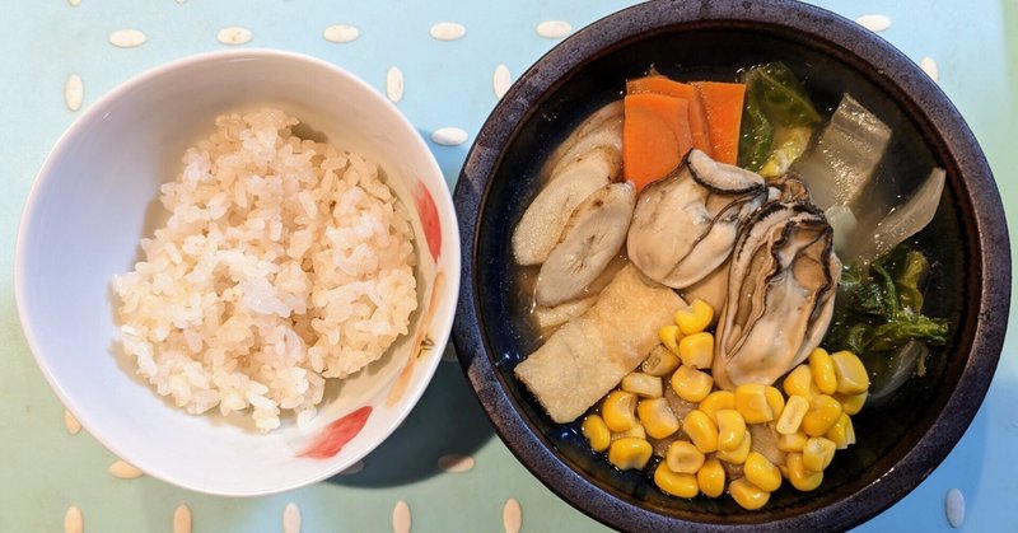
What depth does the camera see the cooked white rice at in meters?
0.305
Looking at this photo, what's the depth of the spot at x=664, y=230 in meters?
0.326
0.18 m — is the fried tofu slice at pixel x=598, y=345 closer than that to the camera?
no
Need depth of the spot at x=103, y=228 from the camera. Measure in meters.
0.306
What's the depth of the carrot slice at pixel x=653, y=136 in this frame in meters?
0.340
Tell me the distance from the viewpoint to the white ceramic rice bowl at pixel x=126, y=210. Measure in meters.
0.312
